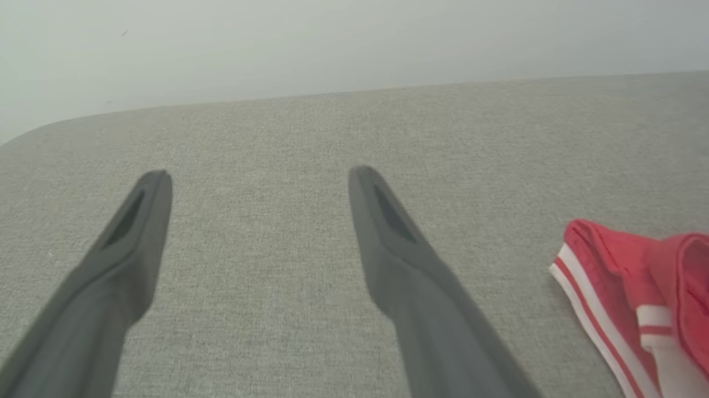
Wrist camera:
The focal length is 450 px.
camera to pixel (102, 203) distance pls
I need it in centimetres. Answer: 32.2 centimetres
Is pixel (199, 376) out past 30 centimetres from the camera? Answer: no
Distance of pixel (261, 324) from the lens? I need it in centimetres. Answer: 23.8 centimetres
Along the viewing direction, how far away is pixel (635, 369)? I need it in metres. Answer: 0.218 metres
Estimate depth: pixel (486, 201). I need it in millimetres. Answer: 309 millimetres
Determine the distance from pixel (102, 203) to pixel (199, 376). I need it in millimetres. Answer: 178 millimetres
